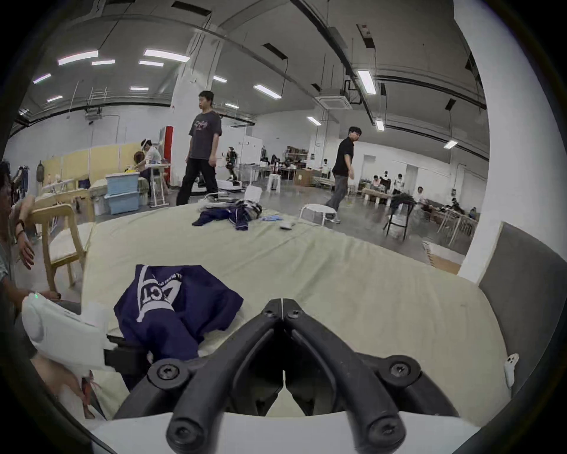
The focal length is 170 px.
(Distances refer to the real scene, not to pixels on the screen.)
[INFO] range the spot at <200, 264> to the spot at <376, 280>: 606 mm
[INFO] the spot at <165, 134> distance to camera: 3147 mm
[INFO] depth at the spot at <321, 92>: 4252 mm
